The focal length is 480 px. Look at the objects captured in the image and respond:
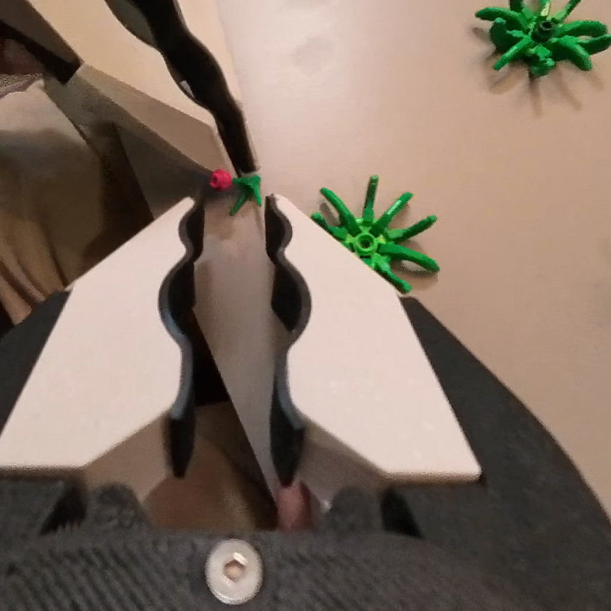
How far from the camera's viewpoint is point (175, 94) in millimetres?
134

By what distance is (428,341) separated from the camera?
0.09 meters

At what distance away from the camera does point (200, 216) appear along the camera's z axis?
0.13 m

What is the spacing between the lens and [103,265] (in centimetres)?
9.6

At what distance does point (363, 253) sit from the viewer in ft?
0.52

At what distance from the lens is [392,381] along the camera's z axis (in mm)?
81

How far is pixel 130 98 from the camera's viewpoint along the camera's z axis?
0.13 meters

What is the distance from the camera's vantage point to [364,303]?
0.10 meters

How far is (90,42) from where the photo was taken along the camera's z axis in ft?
0.38

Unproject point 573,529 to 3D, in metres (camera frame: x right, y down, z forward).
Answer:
(0.031, 0.026, 0.067)

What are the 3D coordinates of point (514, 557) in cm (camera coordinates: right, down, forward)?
(2.3, 2.8, 6.4)
